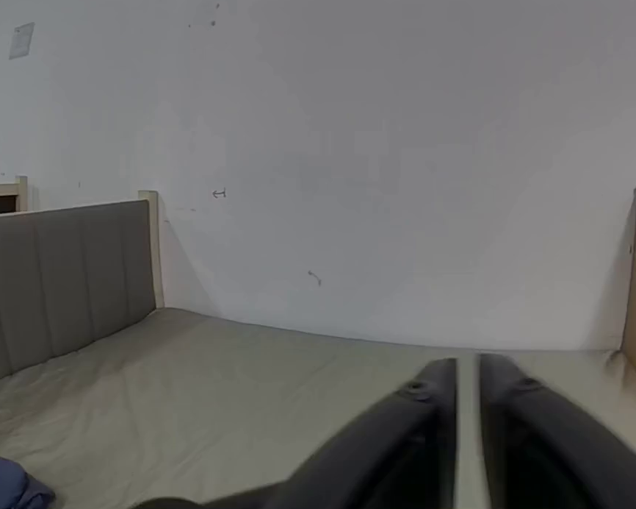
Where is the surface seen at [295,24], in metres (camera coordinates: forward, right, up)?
(1.149, -0.107, 0.672)

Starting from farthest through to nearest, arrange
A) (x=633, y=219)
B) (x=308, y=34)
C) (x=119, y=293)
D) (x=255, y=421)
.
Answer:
(x=119, y=293) > (x=308, y=34) > (x=633, y=219) > (x=255, y=421)

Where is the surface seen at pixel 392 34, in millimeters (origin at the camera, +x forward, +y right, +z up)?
(1052, 180, 611)

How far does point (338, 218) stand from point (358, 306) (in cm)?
26.2

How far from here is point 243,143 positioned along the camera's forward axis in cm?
127.7

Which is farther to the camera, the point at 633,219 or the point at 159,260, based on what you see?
the point at 159,260

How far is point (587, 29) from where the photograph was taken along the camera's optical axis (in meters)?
0.848

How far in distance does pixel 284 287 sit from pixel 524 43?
100.5cm

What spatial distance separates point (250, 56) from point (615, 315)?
4.454 feet

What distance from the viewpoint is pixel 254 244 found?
52.23 inches

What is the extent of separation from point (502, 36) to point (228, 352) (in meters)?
1.144

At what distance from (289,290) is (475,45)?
0.904 m

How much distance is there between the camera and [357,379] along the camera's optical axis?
99.6 centimetres

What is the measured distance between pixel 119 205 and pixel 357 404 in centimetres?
91.5

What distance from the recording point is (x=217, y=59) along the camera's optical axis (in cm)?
126.3

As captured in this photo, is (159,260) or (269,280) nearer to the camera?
(269,280)

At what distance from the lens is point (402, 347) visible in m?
1.168

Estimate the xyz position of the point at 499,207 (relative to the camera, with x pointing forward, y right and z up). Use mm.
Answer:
(1043, 485, 120)

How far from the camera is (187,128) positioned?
134.4 centimetres

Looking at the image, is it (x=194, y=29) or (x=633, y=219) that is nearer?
(x=633, y=219)

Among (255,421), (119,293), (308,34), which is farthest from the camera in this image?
(119,293)

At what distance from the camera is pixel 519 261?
1.054 metres

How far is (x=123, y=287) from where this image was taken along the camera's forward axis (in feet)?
4.201
